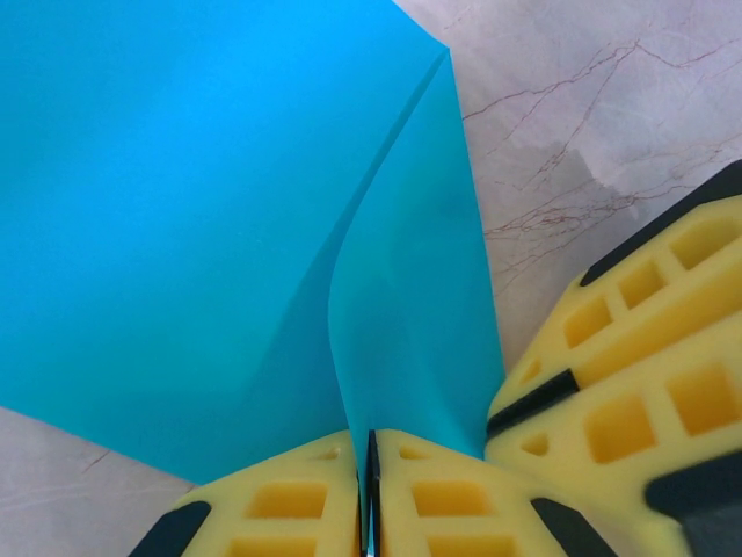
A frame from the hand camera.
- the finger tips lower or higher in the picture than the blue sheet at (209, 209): Lower.
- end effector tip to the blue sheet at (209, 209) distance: 0.06 meters.
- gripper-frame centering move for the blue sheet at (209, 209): Left: 0.03 meters and up: 0.05 meters.
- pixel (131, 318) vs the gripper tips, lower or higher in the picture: Higher.
